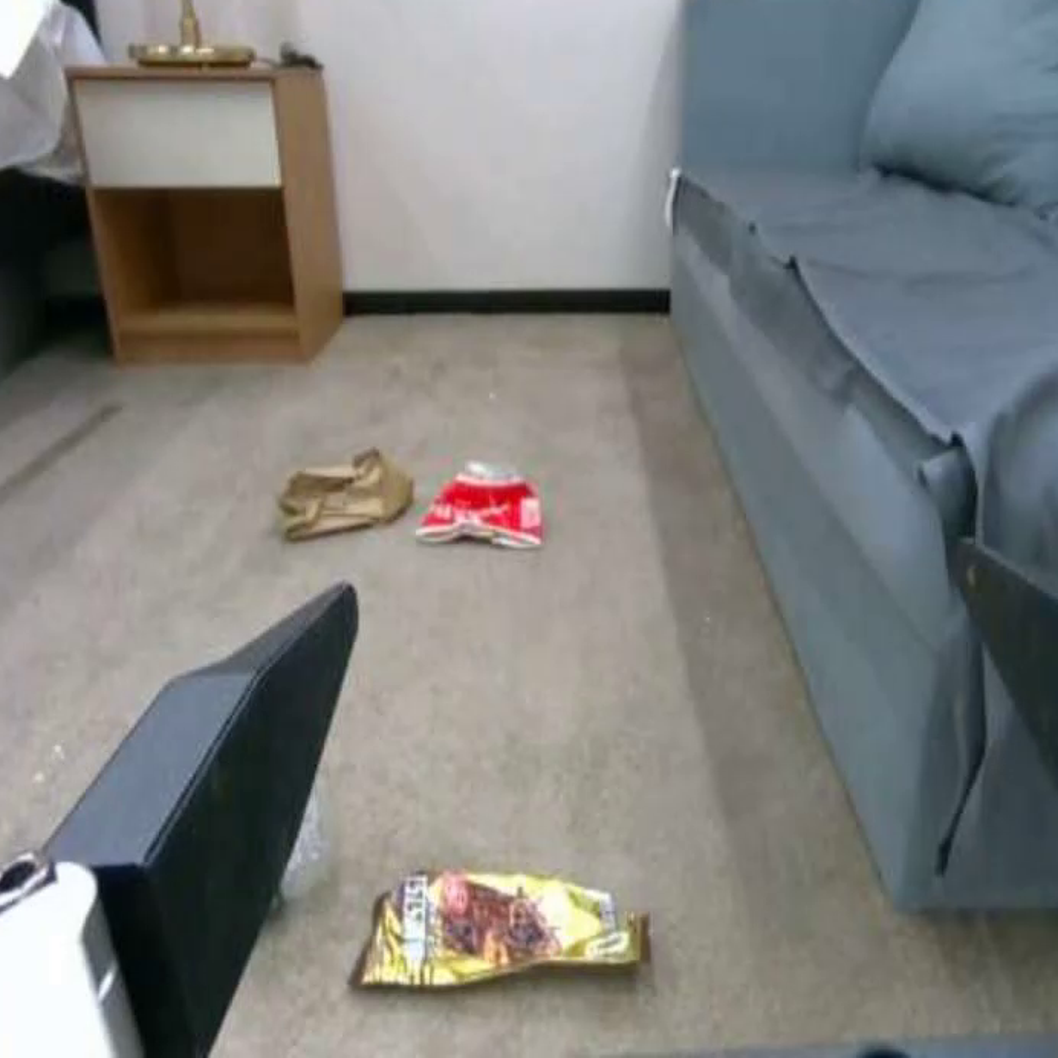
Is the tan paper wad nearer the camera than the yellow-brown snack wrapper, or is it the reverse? yellow-brown snack wrapper
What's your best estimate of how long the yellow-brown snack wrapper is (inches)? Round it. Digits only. 8
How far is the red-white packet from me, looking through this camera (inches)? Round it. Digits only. 41
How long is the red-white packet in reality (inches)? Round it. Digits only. 6
